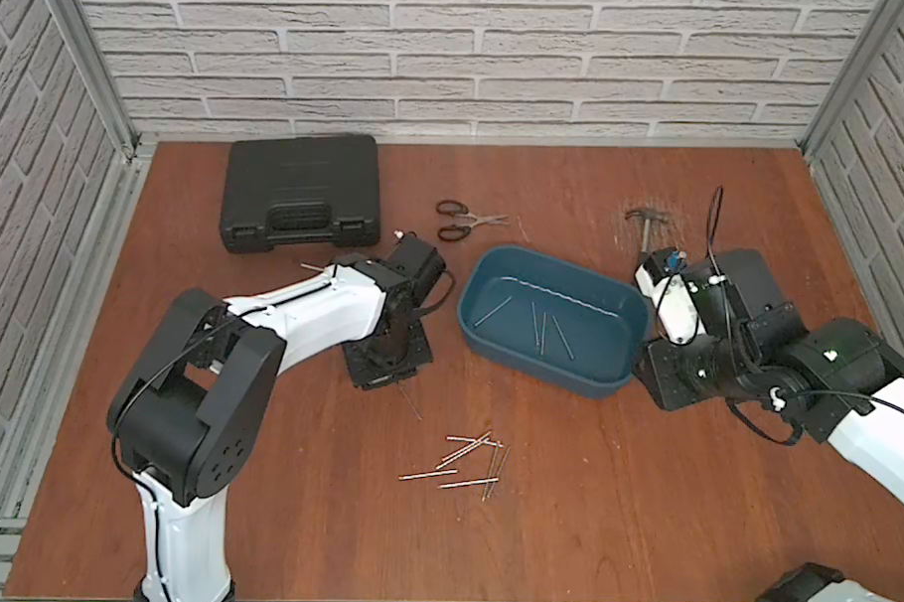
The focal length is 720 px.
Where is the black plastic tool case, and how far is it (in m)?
(315, 188), 1.106 m
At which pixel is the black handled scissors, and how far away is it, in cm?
(454, 208), 114.1 cm
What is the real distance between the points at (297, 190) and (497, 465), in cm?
49.9
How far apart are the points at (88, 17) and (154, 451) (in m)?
0.800
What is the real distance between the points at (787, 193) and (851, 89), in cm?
18.8
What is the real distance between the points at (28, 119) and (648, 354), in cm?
85.1
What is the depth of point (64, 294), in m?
1.083
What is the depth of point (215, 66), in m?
1.159
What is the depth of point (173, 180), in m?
1.182
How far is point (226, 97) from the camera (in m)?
1.207
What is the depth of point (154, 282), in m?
1.051
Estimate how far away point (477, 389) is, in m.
0.948
